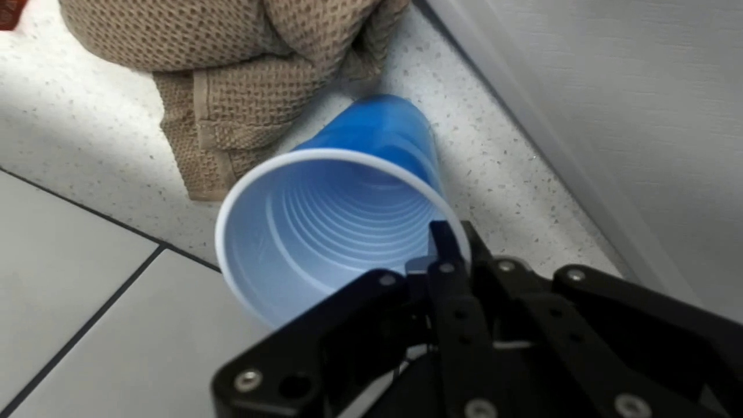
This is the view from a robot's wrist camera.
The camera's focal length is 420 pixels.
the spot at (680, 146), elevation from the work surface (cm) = 0.0
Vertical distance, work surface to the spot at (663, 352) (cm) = 15.2
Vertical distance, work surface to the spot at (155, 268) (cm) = 2.5
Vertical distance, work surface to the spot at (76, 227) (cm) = 2.1
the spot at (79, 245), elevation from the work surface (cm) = 3.3
